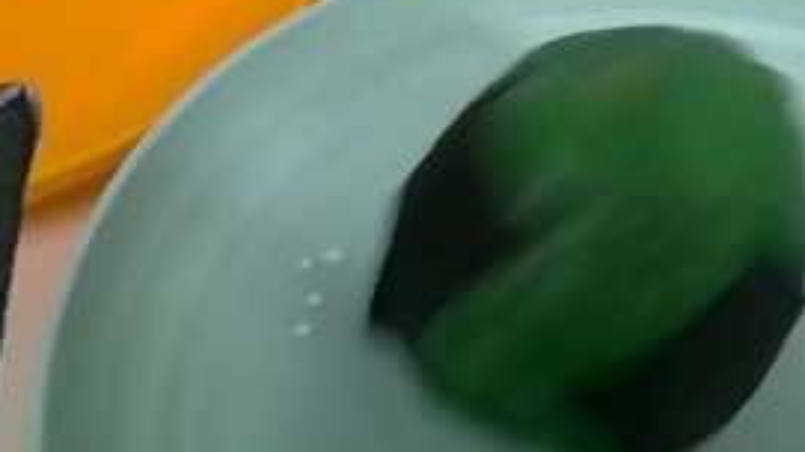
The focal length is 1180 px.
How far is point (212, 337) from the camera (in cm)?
17.5
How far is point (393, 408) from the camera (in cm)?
16.6
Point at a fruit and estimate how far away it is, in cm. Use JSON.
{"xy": [613, 251], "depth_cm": 13.9}
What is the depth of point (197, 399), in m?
0.17
